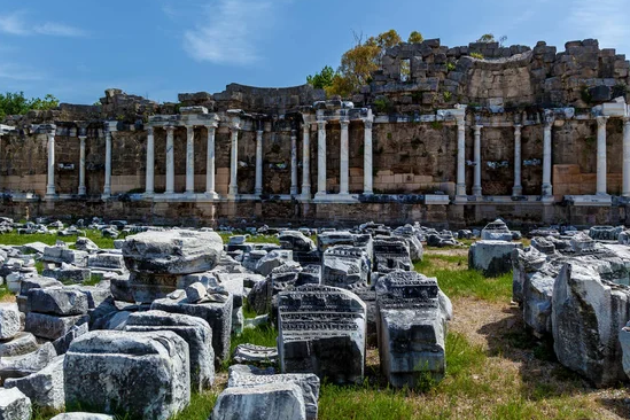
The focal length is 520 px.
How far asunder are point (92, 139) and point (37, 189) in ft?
12.9

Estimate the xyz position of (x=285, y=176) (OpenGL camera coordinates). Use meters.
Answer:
(-1.39, 1.57, -24.07)

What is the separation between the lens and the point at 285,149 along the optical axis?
2409 centimetres

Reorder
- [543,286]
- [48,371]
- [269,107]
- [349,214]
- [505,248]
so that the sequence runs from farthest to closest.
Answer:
1. [269,107]
2. [349,214]
3. [505,248]
4. [543,286]
5. [48,371]

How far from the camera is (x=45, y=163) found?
26.5 meters

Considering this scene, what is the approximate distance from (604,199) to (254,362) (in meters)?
18.7

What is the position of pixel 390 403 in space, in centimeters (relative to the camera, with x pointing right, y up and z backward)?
(65, -165, -447)

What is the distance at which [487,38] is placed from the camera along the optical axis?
3698 centimetres

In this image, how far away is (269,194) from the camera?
78.6 ft

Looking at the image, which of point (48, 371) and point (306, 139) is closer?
point (48, 371)

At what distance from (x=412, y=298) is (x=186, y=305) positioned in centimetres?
251

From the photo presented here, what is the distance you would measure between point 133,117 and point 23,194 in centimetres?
688

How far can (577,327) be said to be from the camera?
5372 millimetres

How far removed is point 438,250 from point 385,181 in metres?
6.73

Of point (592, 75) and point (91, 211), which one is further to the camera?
point (91, 211)

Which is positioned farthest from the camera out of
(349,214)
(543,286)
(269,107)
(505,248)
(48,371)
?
(269,107)

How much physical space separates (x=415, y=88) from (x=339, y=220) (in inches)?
247

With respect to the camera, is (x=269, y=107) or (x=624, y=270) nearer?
(x=624, y=270)

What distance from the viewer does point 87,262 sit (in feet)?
37.8

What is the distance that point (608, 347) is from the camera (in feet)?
16.8

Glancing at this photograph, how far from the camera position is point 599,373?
16.7 ft

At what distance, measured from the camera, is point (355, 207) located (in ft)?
68.9

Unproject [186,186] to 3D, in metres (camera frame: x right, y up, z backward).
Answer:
(-5.72, 1.05, -23.05)
